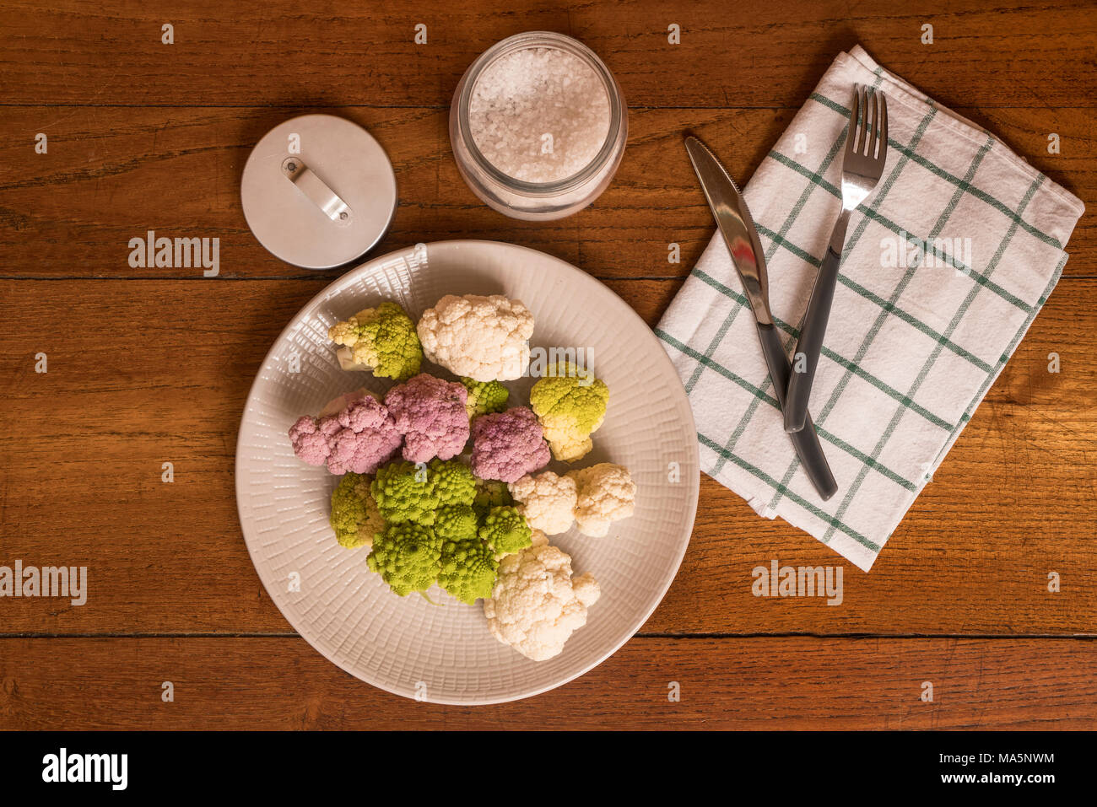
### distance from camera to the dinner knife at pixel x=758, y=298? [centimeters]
50.0 centimeters.

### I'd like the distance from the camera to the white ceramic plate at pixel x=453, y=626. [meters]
0.501 meters.

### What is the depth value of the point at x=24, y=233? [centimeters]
52.0 centimeters.

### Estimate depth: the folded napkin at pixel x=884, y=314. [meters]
0.507 meters.

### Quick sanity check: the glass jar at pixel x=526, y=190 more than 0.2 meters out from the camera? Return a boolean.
True

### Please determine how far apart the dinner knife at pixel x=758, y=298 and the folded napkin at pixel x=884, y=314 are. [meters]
0.077 meters.

